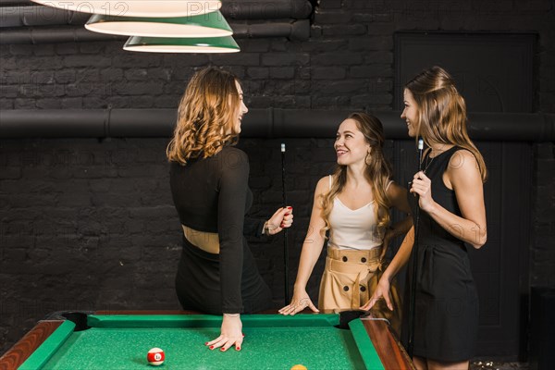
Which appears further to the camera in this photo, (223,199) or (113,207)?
(113,207)

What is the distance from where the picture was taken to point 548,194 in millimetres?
5043

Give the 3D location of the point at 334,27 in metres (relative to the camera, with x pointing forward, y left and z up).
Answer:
(4.92, -0.37, 1.02)

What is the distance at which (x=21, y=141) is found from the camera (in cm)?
499

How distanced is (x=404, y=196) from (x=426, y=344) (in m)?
0.78

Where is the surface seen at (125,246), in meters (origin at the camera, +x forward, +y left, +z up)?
(5.02, 1.00, -0.40)

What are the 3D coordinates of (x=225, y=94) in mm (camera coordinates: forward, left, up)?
(3080, 211, 364)

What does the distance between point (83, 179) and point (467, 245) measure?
2.57 m

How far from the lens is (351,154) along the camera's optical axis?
150 inches

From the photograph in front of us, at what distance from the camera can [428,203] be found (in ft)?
10.6

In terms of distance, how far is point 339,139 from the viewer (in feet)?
12.7

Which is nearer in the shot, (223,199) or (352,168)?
(223,199)

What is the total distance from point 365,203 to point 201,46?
1.19m

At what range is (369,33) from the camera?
4.93m

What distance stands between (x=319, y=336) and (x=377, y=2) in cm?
274

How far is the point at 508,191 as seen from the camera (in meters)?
5.12

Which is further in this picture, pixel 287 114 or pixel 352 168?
pixel 287 114

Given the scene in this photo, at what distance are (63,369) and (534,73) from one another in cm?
375

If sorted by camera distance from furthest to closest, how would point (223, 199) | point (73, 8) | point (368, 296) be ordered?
point (368, 296) → point (223, 199) → point (73, 8)

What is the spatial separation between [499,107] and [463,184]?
1.98m

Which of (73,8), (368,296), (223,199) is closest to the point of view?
(73,8)

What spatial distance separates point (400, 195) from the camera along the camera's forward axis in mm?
3789

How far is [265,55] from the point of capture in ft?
16.2
